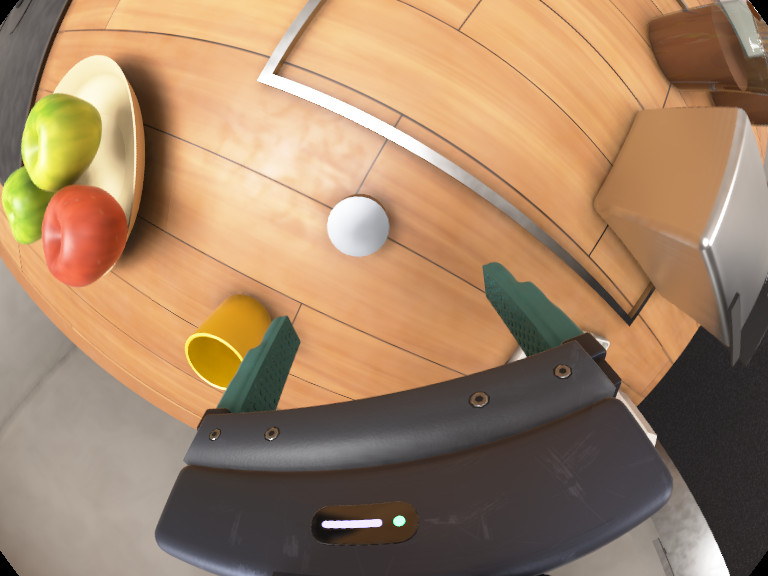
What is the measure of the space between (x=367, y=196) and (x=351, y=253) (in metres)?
0.059

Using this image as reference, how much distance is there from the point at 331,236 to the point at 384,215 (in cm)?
5.6

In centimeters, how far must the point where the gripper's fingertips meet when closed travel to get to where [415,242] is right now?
16.1

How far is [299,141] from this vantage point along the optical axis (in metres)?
0.248

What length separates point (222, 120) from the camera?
9.07 inches

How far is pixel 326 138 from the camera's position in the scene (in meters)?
0.248

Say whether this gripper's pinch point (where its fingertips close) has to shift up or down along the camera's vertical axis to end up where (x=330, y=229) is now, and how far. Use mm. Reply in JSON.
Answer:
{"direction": "up", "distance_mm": 67}

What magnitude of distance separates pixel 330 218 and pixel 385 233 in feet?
0.181

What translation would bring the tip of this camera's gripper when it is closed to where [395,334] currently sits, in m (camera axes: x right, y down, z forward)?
(0.013, 0.048, 0.197)

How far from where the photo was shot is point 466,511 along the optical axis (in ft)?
0.110

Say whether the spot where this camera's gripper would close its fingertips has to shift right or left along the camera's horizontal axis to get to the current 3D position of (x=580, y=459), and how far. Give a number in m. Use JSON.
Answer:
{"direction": "right", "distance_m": 0.033}

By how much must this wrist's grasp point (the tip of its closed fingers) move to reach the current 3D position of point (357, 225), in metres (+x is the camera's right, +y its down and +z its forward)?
(-0.026, -0.070, 0.112)

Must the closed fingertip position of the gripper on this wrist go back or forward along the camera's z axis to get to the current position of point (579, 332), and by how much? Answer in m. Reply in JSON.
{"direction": "back", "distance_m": 0.076}

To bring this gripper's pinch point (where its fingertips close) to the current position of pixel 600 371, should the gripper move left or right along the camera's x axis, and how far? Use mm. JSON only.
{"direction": "right", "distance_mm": 48}

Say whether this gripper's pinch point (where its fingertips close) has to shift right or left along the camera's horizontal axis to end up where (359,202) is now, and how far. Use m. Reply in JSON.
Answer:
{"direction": "left", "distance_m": 0.024}

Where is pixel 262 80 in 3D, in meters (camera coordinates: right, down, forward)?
(-0.121, -0.206, 0.206)

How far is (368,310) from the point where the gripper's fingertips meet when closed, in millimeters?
183

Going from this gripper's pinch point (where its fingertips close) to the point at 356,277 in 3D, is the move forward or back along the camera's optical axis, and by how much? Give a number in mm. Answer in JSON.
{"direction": "forward", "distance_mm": 162}

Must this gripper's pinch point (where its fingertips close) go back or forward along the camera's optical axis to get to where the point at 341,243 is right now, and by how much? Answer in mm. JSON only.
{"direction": "forward", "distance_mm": 119}

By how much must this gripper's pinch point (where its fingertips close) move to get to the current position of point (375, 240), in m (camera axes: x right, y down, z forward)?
(-0.009, -0.056, 0.118)
